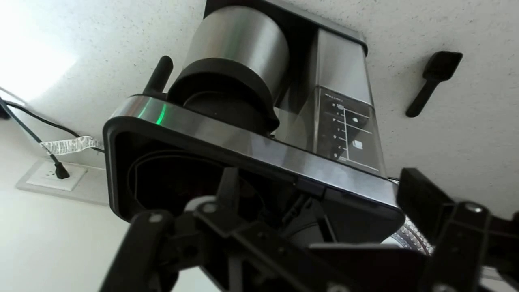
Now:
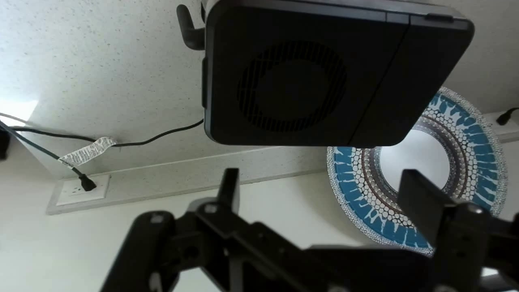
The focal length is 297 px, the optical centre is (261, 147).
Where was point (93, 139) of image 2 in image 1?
[77, 135]
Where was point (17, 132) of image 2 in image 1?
[8, 107]
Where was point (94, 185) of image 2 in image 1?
[67, 175]
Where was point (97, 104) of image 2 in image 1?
[87, 107]
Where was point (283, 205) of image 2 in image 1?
hidden
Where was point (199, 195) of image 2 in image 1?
hidden
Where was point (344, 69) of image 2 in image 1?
[253, 207]
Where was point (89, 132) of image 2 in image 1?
[75, 127]
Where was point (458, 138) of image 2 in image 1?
hidden
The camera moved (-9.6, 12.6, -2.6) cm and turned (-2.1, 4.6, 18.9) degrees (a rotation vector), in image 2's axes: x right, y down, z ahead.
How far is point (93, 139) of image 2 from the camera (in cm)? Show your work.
Match in image 1: (77, 135)
Lens distortion: small
Corrected for the turn = (77, 135) rotated by (2.1, -4.6, -18.9) degrees = (48, 191)
Disparity in y = 191 − 139 = 52 px
Pixels from centre = 191 − 147 = 44 px
Depth = (focal length × move down − pixels from centre × move ahead) ÷ disparity = (297 × 12.6 − 44 × (-2.6)) ÷ 52 = (3742.2 − (-114.4)) ÷ 52 = 3856.6 ÷ 52 = 74.2 cm
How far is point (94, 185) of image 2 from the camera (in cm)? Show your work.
Match in image 1: (67, 175)
Lens distortion: small
Corrected for the turn = (67, 175) rotated by (2.1, -4.6, -18.9) degrees = (52, 234)
Disparity in y = 234 − 185 = 49 px
Pixels from centre = 234 − 147 = 87 px
Depth = (focal length × move down − pixels from centre × move ahead) ÷ disparity = (297 × 12.6 − 87 × (-2.6)) ÷ 49 = (3742.2 − (-226.2)) ÷ 49 = 3968.4 ÷ 49 = 81.0 cm
